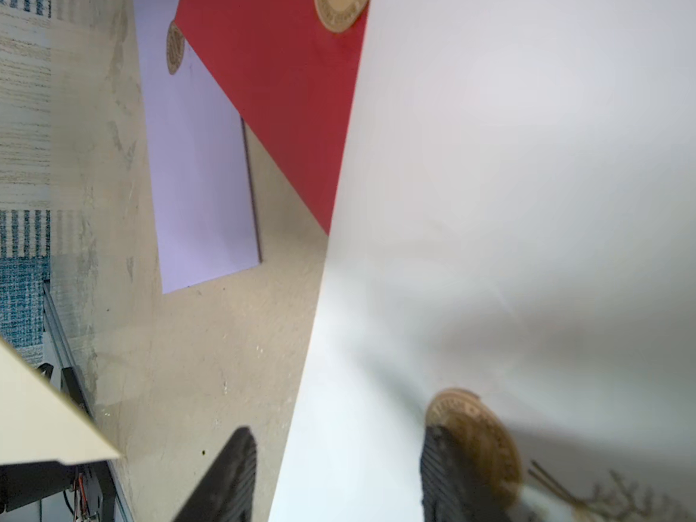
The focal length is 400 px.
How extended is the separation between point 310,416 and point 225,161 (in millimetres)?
102

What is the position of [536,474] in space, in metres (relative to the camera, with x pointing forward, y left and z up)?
(0.084, -0.037, -0.039)

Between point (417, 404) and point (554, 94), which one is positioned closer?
point (554, 94)

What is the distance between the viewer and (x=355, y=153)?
11.3 centimetres

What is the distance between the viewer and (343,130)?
0.116 m

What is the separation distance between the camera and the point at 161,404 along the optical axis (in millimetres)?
248

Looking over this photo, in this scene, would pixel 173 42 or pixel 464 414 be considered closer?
pixel 464 414

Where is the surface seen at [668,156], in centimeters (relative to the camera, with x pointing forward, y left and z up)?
(6.3, -5.0, 1.5)

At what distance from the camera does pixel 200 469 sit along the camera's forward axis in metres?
0.209

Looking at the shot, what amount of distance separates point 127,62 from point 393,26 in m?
0.239

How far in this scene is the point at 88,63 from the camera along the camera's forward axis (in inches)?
13.59

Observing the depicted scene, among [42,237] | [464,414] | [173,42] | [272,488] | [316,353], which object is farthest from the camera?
[42,237]

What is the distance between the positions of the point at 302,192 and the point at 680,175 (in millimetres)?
97

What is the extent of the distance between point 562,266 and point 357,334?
60 millimetres

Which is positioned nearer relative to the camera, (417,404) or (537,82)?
(537,82)

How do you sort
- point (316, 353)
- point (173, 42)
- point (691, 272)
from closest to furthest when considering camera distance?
point (691, 272) < point (316, 353) < point (173, 42)

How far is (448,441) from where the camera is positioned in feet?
0.302

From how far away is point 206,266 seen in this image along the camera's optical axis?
189 millimetres

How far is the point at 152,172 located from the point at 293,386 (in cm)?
16.1

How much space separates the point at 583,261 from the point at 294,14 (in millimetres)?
111

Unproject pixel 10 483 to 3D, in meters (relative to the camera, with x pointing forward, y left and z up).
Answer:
(0.365, 0.301, -0.184)

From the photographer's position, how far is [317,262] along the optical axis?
0.425 ft

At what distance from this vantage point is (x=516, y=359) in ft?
0.278
